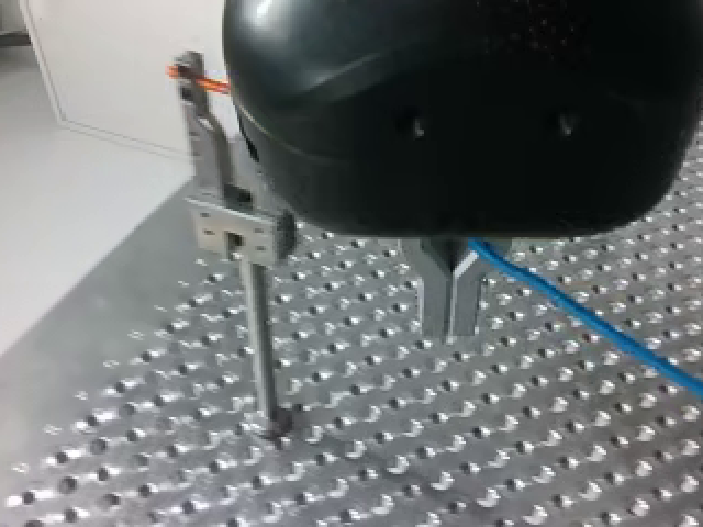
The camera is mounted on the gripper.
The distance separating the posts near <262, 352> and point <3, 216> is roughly 54.2 in.
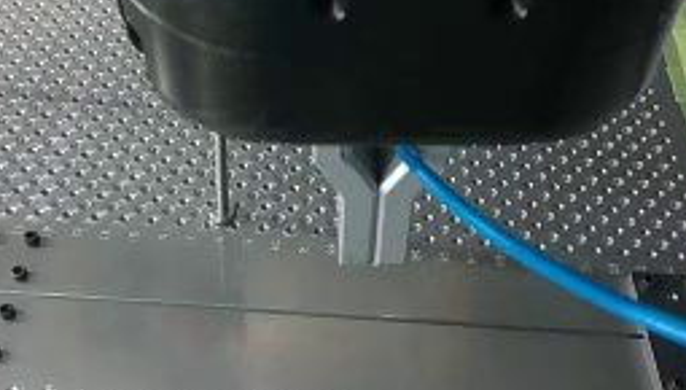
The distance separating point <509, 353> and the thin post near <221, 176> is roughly 8.8 in.
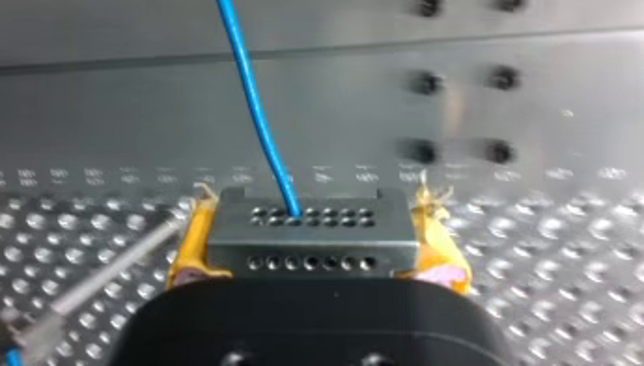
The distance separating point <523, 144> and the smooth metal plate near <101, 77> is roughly 7.9 in.
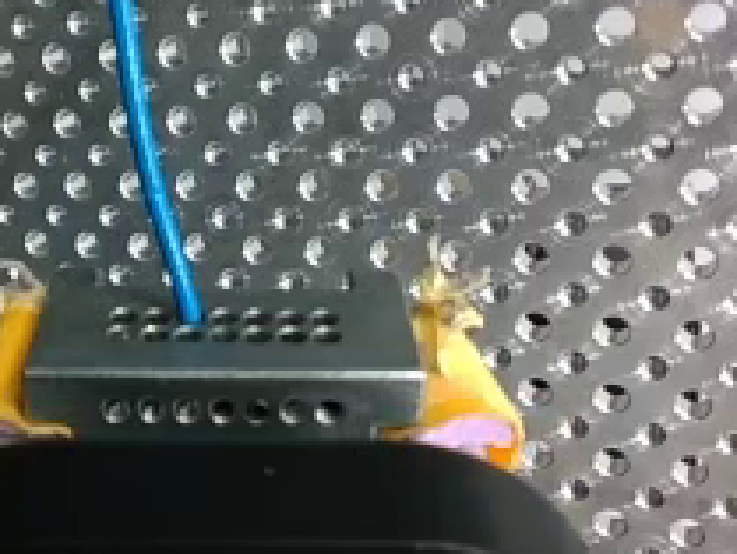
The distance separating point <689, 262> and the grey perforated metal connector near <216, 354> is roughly 7.6 in.
